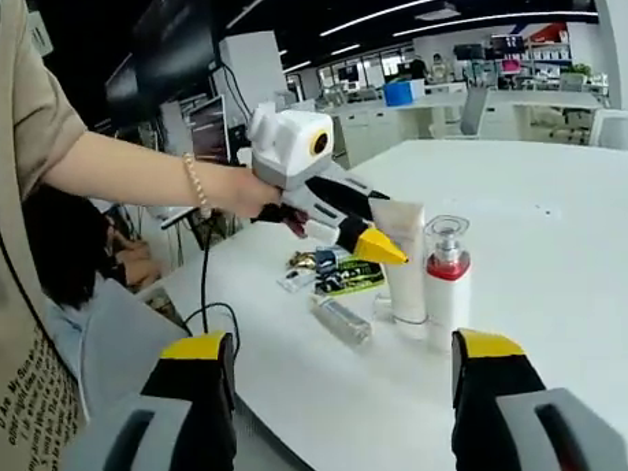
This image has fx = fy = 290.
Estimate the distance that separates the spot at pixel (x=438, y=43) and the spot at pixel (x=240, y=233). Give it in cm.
628.0 centimetres
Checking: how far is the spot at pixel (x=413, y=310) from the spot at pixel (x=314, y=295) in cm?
20.2 centimetres
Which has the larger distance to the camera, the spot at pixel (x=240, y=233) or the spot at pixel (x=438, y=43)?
the spot at pixel (x=438, y=43)
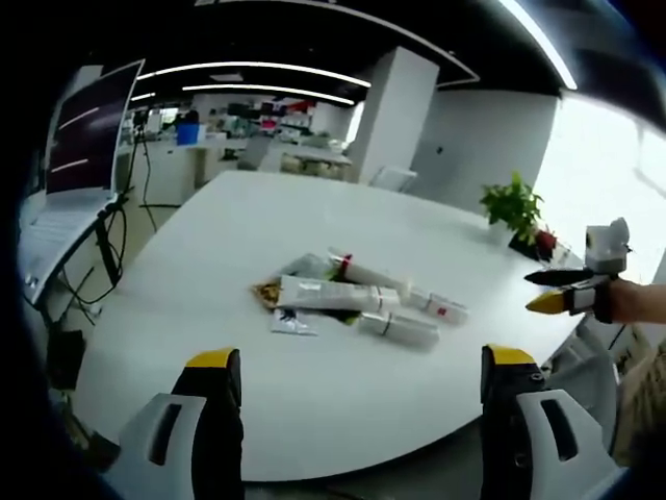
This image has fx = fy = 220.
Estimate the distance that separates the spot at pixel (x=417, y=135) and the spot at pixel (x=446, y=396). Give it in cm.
308.5 centimetres
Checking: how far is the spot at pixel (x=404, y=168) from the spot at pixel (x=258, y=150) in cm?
195.4 centimetres
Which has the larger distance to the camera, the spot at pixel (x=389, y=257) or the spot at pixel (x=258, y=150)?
the spot at pixel (x=258, y=150)
